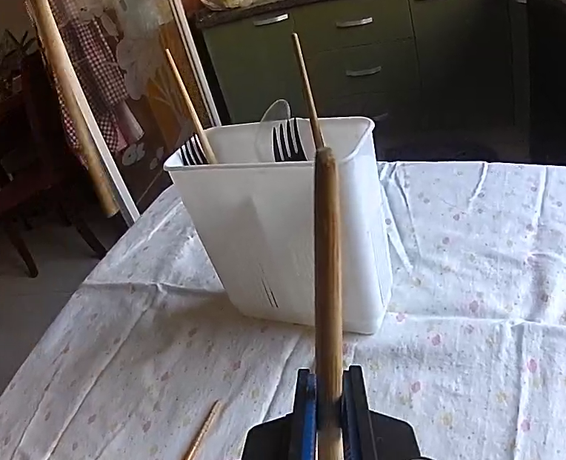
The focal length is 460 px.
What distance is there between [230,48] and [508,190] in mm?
1655

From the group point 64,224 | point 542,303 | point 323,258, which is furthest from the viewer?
point 64,224

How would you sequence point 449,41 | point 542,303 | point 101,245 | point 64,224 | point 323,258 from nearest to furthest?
point 323,258 < point 542,303 < point 449,41 < point 101,245 < point 64,224

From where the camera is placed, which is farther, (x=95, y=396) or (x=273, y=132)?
(x=95, y=396)

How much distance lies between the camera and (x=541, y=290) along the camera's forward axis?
329 millimetres

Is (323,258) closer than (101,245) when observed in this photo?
Yes

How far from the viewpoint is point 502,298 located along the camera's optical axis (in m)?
0.335

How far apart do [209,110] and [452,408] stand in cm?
183.1

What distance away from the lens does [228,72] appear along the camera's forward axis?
6.312 ft

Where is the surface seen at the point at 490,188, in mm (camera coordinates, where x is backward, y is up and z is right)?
(-459, 49, 223)

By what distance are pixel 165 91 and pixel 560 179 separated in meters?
1.465

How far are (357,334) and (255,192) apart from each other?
0.142 metres

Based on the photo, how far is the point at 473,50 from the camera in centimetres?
165.0

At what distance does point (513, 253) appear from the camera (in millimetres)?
372

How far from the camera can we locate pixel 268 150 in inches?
12.97

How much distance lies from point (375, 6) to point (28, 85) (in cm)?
137.9

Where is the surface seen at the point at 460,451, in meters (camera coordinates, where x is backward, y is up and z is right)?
(-0.247, -0.138, 0.111)

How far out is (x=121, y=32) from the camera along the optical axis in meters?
1.349

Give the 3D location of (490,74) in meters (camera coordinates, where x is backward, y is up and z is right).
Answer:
(-1.692, 0.669, 0.843)

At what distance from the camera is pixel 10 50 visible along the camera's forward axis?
2285mm

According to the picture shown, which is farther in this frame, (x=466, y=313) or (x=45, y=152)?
(x=45, y=152)

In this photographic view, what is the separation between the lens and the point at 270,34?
1.787 meters

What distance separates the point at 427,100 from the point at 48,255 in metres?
2.000
